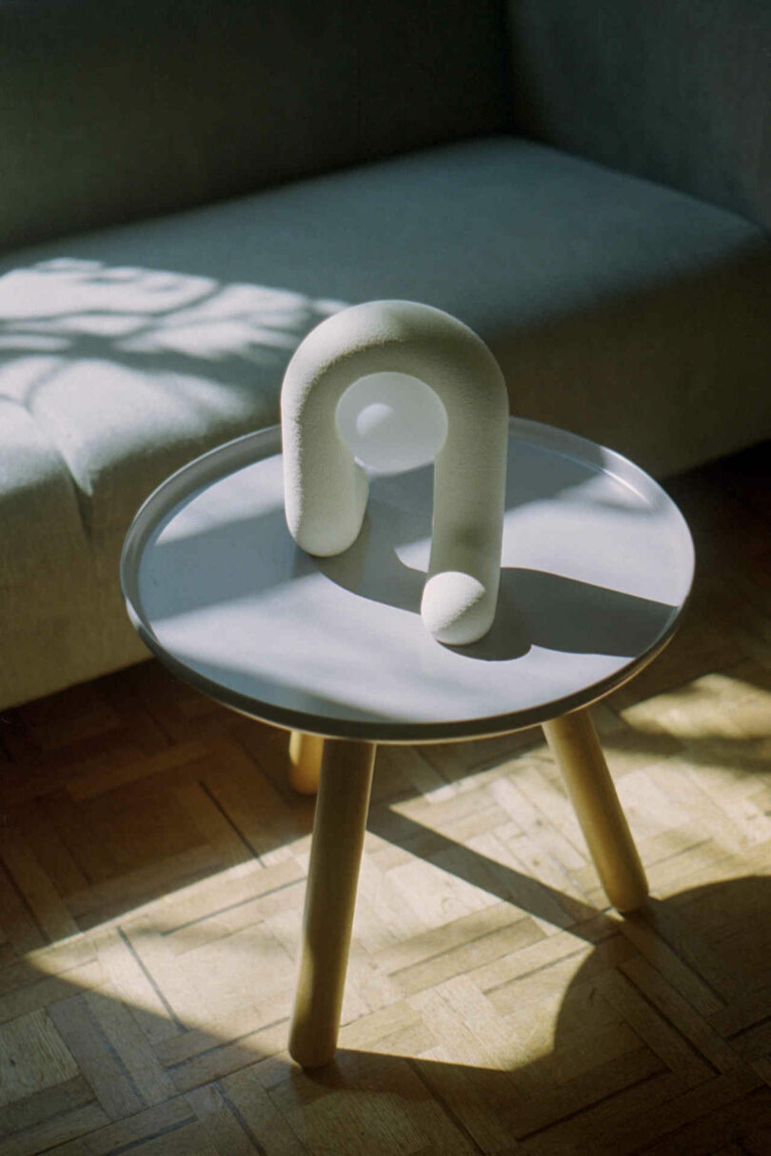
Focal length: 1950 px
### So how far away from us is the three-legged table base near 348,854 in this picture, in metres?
Approximately 1.657 m

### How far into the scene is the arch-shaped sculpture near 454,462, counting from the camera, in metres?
Approximately 1.596 m

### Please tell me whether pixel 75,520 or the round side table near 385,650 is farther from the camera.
Pixel 75,520

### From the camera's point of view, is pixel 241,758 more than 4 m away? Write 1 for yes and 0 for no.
0

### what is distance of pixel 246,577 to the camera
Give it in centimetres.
Approximately 168.5 cm

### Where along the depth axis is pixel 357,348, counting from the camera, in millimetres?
Approximately 1557 mm

